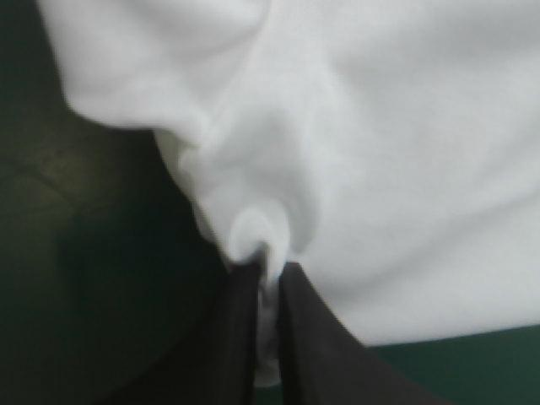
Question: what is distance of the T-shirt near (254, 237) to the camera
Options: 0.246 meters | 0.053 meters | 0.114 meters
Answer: 0.114 meters

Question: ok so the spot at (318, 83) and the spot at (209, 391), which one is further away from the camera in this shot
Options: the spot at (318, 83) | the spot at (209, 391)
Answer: the spot at (318, 83)

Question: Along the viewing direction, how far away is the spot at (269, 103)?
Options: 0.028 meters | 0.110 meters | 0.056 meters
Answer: 0.110 meters

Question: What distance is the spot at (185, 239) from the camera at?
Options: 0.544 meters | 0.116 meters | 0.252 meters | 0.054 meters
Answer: 0.116 meters

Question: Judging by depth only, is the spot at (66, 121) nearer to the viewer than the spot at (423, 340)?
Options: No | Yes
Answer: Yes

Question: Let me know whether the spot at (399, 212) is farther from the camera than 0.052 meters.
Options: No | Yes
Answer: Yes

